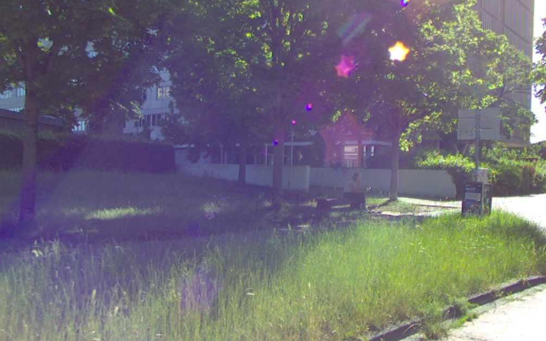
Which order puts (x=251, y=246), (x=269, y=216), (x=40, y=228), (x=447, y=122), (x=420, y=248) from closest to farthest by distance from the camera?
(x=251, y=246) < (x=420, y=248) < (x=40, y=228) < (x=269, y=216) < (x=447, y=122)

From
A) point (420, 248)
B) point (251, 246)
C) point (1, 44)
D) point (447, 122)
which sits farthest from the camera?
point (447, 122)

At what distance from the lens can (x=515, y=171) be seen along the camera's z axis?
33087 mm

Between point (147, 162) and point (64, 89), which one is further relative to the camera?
point (147, 162)

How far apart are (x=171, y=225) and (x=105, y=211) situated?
294cm

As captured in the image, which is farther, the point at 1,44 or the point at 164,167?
the point at 164,167

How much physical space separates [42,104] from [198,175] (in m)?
16.9

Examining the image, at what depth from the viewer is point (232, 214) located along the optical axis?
499 inches

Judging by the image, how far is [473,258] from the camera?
756 cm

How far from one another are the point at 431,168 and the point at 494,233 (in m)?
19.2

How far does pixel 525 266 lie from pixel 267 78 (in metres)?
6.66

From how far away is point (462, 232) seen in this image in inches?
356

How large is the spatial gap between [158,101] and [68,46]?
68.7 meters

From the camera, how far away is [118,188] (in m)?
19.0

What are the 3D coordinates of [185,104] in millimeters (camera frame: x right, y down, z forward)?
(-3981, -2897, 24174)

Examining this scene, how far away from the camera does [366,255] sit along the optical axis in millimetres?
6901

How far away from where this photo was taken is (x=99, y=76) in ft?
30.3

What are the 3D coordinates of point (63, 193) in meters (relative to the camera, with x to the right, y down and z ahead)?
(-6.52, 0.69, 16.23)

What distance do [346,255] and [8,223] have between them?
238 inches

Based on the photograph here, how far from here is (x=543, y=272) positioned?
8218mm

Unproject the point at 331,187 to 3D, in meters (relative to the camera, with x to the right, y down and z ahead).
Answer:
(3.07, 0.89, 28.99)

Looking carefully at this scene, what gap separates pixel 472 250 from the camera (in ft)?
23.8

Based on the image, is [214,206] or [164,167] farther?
[164,167]
